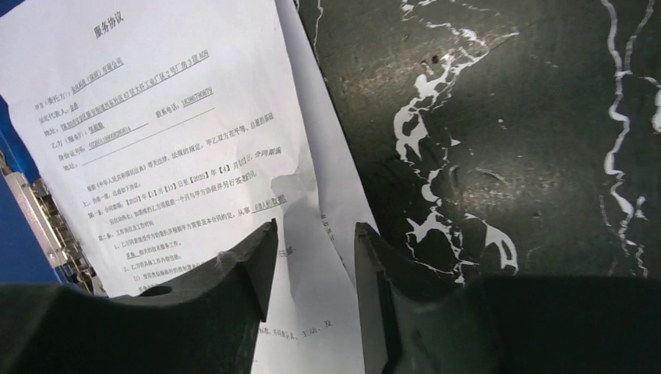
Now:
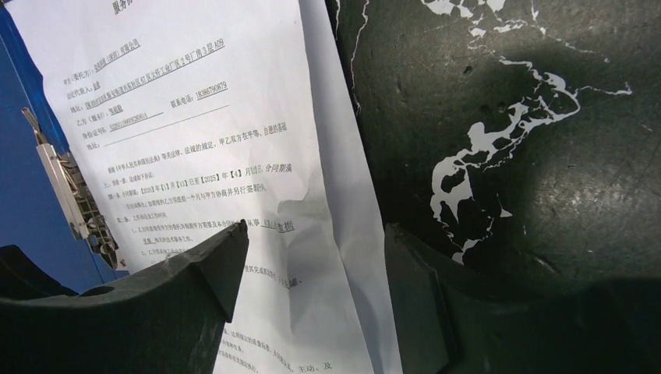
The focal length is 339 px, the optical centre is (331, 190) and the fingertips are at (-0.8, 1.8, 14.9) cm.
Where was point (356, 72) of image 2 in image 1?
[320, 53]
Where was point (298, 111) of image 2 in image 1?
[283, 101]
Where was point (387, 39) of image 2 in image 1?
[341, 23]
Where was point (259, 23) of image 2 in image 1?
[241, 33]
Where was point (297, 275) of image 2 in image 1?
[292, 243]
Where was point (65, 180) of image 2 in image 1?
[39, 207]
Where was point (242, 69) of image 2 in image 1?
[226, 74]
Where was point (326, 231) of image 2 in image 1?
[313, 200]
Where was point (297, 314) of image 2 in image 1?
[295, 281]
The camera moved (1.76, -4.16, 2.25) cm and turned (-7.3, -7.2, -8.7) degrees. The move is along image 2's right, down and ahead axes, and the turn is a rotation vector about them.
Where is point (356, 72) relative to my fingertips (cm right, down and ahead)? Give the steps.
In image 1: (320, 53)
Lens distortion: small
With the camera's turn undone = (320, 53) rotated by (7.3, 7.2, 8.7) degrees = (389, 2)
Disparity in y = 2 - 72 = -70 px
Pixels from centre = 2 - 190 = -188 px
Depth = (focal length * move down - pixels from centre * move ahead) / disparity = (339 * (-4.16) - (-188) * 2.25) / (-70) = (-1410.24 - (-423)) / (-70) = -987.24 / (-70) = 14.1 cm
Right of the camera = (x - centre x) * depth / focal length = (356 - 331) * 14.1 / 339 = 1.0 cm
Down from the camera = (y - centre y) * depth / focal length = (72 - 190) * 14.1 / 339 = -4.9 cm
From the fingertips = (right, down, depth) - fingertips = (1.0, -4.9, 14.1) - (-0.8, 1.8, 14.9) = (1.8, -6.7, -0.8) cm
Would the fingertips close on that exact spot? no
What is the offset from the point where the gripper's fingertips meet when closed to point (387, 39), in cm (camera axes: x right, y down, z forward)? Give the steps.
In image 1: (341, 23)
Lens distortion: small
With the camera's turn undone = (341, 23) rotated by (7.3, 7.2, 8.7) degrees = (418, -31)
Disparity in y = -31 - 39 = -70 px
Pixels from centre = -31 - 190 = -221 px
Depth = (focal length * move down - pixels from centre * move ahead) / disparity = (339 * (-4.16) - (-221) * 2.25) / (-70) = (-1410.24 - (-497.25)) / (-70) = -912.99 / (-70) = 13.0 cm
Right of the camera = (x - centre x) * depth / focal length = (387 - 331) * 13.0 / 339 = 2.1 cm
Down from the camera = (y - centre y) * depth / focal length = (39 - 190) * 13.0 / 339 = -5.8 cm
From the fingertips = (right, down, depth) - fingertips = (2.1, -5.8, 13.0) - (-0.8, 1.8, 14.9) = (2.9, -7.6, -1.9) cm
Would the fingertips close on that exact spot? no
